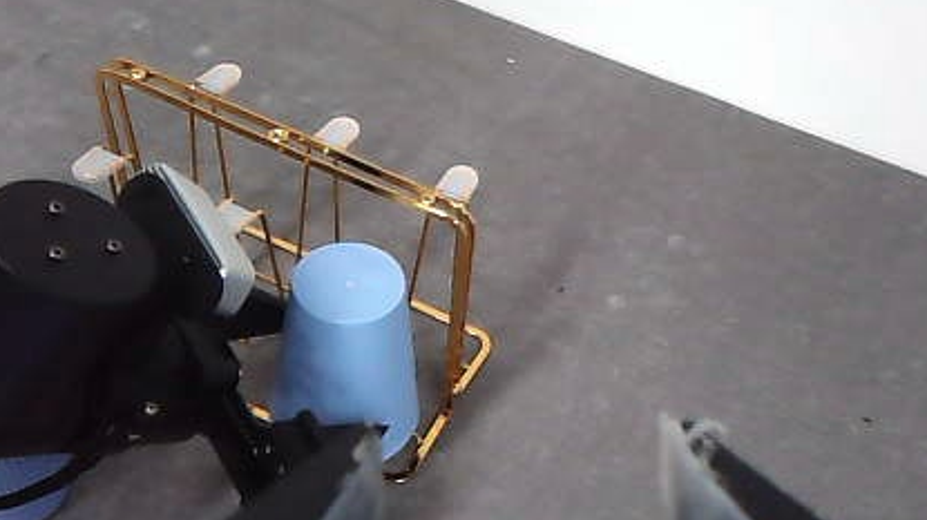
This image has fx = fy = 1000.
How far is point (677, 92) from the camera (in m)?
0.893
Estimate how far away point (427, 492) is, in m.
0.587
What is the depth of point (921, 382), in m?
0.701
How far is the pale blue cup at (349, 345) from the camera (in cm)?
50.7
